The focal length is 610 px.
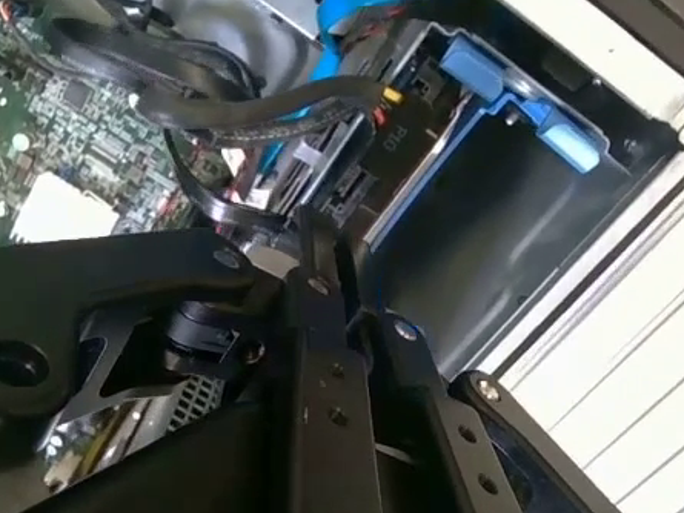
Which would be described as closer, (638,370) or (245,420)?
(245,420)

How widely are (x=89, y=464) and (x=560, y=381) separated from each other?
0.291 metres

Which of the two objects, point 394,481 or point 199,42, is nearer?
point 394,481

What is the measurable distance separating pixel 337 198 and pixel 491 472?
0.104 meters

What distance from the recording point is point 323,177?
7.08 inches

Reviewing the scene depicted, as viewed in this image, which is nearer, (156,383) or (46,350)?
(46,350)

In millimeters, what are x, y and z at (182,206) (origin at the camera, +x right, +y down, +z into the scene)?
(-83, -26, 313)

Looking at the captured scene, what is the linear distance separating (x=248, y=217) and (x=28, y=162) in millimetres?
201

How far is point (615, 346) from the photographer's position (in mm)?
360

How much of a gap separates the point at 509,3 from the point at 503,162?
120 millimetres

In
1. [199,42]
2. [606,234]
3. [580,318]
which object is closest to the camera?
[606,234]

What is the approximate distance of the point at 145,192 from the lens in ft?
1.021

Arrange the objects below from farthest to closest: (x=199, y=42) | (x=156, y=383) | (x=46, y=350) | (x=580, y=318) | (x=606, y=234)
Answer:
(x=580, y=318)
(x=199, y=42)
(x=606, y=234)
(x=156, y=383)
(x=46, y=350)

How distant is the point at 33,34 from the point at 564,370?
0.340m

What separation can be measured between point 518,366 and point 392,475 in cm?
29.8

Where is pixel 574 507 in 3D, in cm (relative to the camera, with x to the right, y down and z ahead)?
(3.7, 4.0, 9.7)

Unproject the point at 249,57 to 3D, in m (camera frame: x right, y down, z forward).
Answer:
(-0.045, -0.097, 0.297)

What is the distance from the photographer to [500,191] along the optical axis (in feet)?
0.794

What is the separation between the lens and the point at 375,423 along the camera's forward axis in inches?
4.38

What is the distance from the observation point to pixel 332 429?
81 millimetres

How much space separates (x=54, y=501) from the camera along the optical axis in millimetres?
62

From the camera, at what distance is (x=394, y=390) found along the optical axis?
109 millimetres

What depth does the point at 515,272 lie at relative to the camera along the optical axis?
7.77 inches
